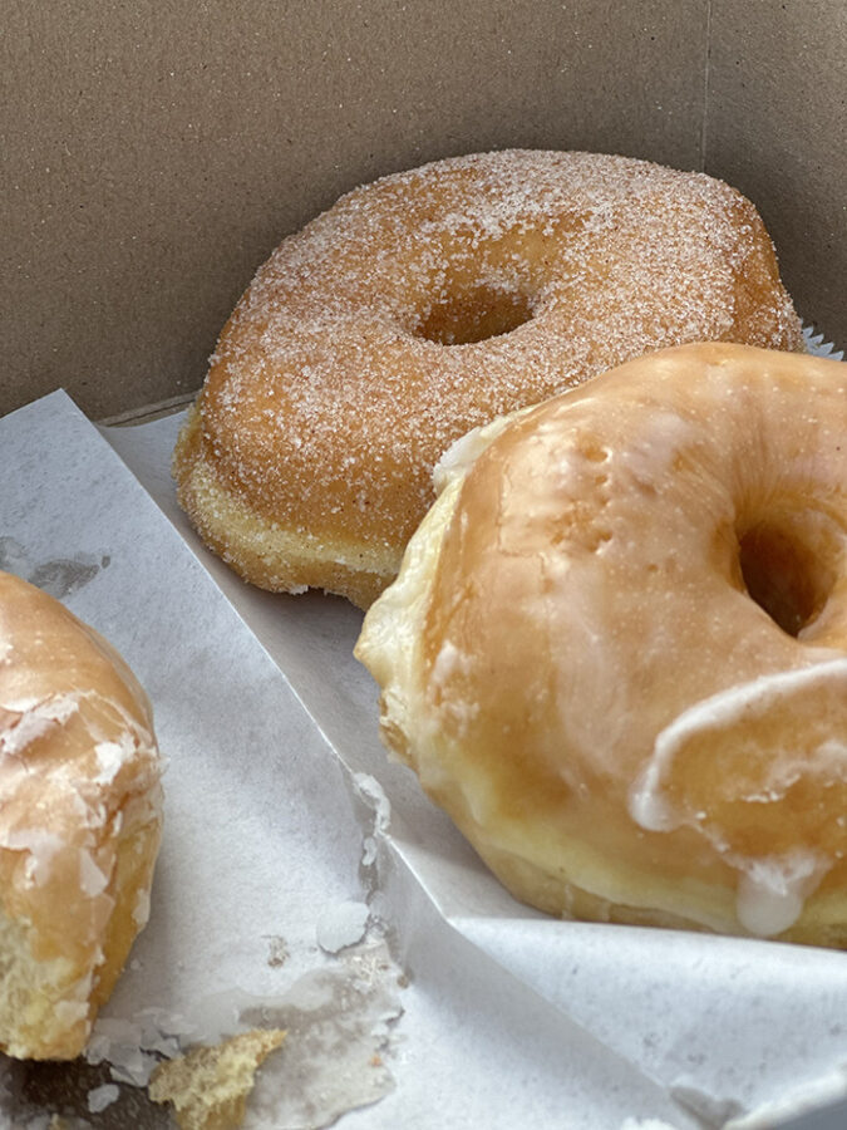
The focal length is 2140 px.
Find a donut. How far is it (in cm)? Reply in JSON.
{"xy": [449, 340], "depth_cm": 32.8}
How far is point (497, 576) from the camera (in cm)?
25.0
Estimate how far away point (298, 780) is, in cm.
28.1
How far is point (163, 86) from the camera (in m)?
0.316
